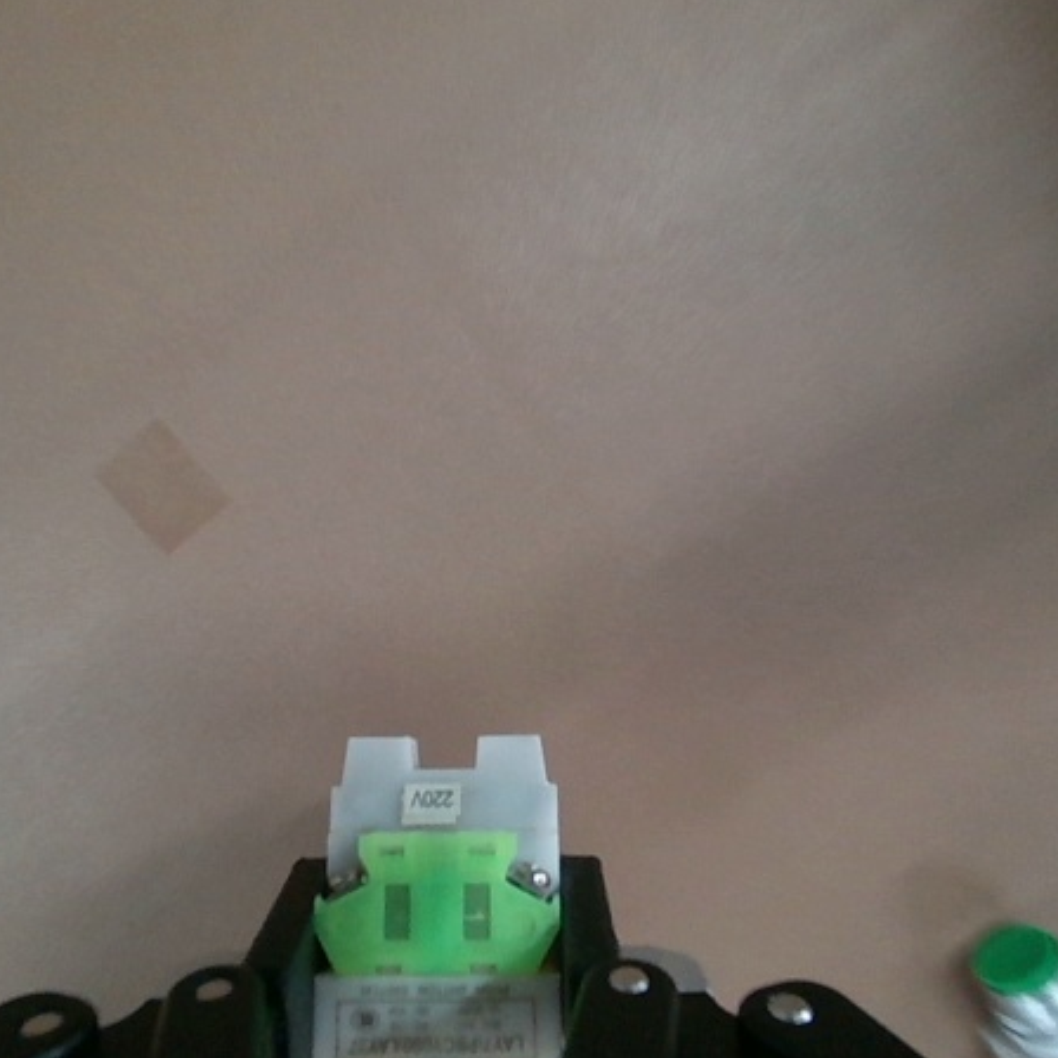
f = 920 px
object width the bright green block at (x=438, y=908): 0.020 metres
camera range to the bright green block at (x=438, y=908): 0.136 metres
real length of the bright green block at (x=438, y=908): 0.036 metres
